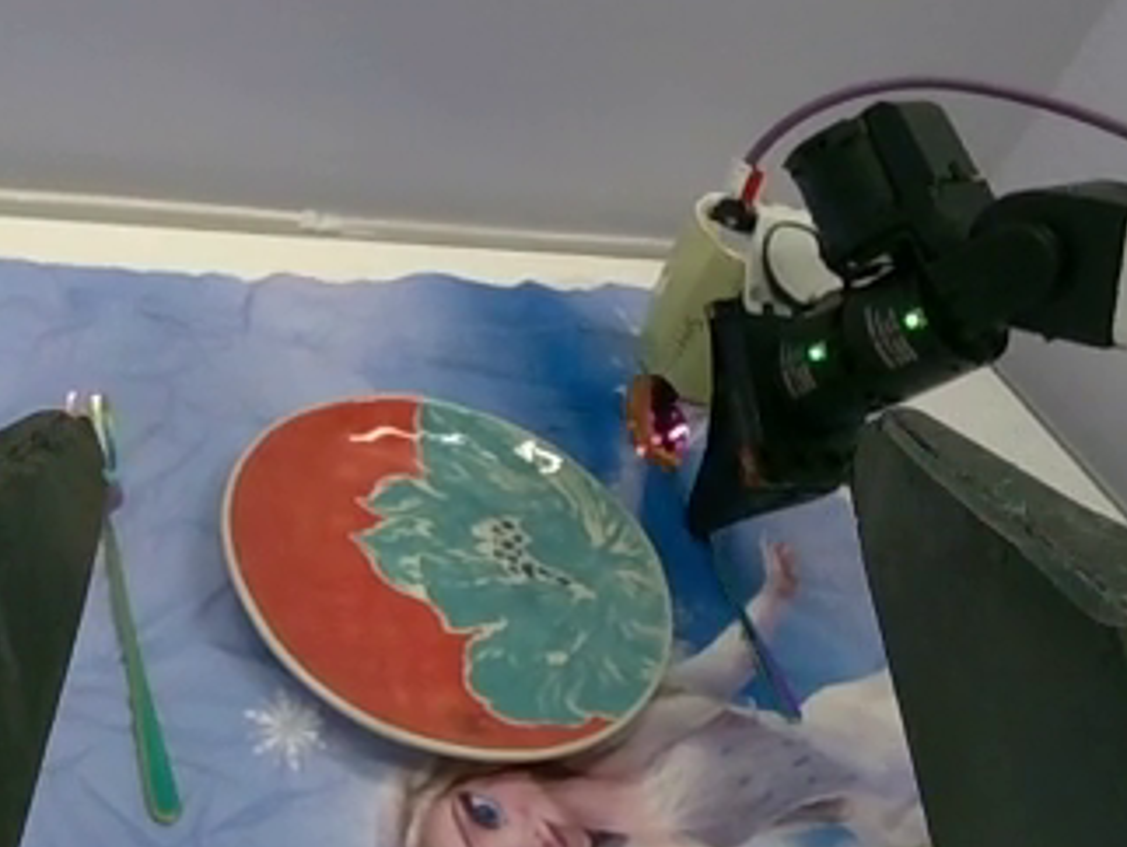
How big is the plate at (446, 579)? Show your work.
Physical size ≈ 21.2 cm
Opposite edges: (233, 472), (656, 684)
Apparent size = √((656 − 233)² + (684 − 472)²) = 473 px
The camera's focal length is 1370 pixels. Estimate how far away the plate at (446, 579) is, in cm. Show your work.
Distance from the camera = focal length × physical size / apparent size = 1370 × 21.2 / 473 = 61.4 cm
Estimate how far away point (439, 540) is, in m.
0.647
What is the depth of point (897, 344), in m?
0.584
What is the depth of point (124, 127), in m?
0.781
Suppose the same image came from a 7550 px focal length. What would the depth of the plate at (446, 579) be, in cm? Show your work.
Distance from the camera = focal length × physical size / apparent size = 7550 × 21.2 / 473 = 338.4 cm
